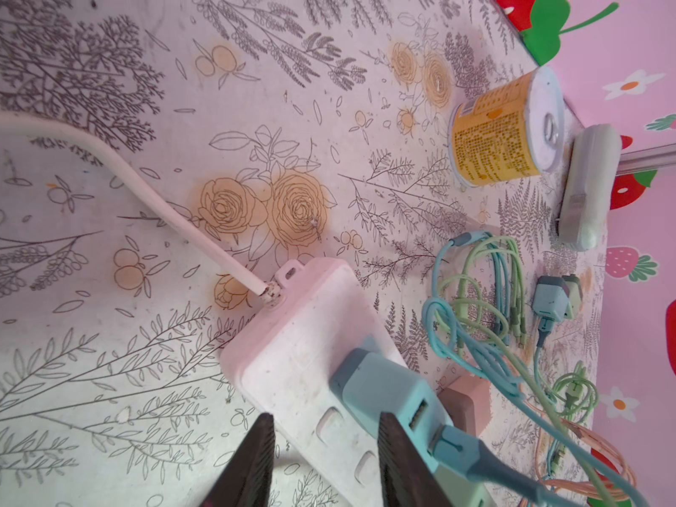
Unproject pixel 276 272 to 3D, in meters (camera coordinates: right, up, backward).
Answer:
(-0.035, -0.010, -0.158)

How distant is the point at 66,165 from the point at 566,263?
584mm

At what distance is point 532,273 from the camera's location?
0.38 metres

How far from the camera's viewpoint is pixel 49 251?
0.10m

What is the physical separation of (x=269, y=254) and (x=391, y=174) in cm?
11.2

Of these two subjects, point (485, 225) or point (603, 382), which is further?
point (603, 382)

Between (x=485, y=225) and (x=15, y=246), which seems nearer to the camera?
(x=15, y=246)

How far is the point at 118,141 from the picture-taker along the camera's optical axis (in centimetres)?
11.6

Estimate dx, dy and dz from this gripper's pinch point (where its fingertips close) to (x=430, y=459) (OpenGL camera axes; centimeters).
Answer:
(4.4, -2.9, -2.9)

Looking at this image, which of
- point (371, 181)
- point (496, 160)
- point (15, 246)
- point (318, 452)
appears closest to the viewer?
point (15, 246)

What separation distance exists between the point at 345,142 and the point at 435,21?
0.15 m

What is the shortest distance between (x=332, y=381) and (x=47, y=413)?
11.5cm

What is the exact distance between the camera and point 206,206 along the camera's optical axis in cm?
13.7

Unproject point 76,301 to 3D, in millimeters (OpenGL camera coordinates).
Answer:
(-103, -18, -107)

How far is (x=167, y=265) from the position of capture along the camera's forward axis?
126 mm

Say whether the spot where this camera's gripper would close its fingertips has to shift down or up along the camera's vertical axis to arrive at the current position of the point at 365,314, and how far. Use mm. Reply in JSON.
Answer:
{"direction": "up", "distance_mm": 22}

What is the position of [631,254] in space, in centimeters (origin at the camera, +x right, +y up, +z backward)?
(62.9, -0.3, -63.4)

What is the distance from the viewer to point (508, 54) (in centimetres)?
32.3

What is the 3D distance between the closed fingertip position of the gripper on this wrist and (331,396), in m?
0.06

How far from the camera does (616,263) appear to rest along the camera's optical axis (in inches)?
25.53

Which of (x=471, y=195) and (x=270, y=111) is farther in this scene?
(x=471, y=195)

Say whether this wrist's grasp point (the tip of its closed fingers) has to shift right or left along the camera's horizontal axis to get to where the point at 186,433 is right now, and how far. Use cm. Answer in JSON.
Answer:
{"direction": "left", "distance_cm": 6.9}

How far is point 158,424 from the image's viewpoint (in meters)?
0.12

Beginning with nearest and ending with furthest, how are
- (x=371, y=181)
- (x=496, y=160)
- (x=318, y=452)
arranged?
(x=318, y=452) < (x=371, y=181) < (x=496, y=160)

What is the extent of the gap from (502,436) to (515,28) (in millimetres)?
471

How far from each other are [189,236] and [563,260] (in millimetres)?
529

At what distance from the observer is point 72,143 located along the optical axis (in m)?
0.10
